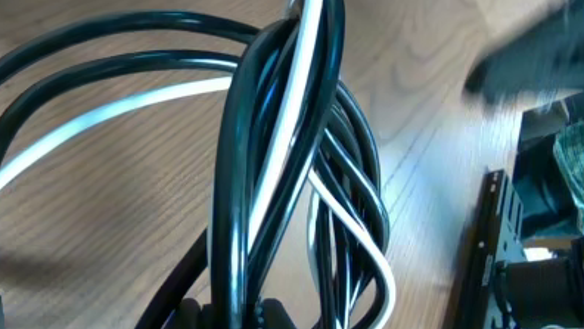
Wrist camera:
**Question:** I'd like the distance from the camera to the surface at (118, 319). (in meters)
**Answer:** roughly 0.202m

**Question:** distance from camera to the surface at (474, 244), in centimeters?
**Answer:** roughly 54.1cm

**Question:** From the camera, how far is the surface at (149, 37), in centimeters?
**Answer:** roughly 26.2cm

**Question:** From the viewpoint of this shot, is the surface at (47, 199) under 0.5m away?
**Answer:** yes

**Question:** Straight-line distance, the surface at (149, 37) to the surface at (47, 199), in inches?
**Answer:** roughly 4.5in

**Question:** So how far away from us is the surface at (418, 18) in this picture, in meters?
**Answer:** roughly 0.633m

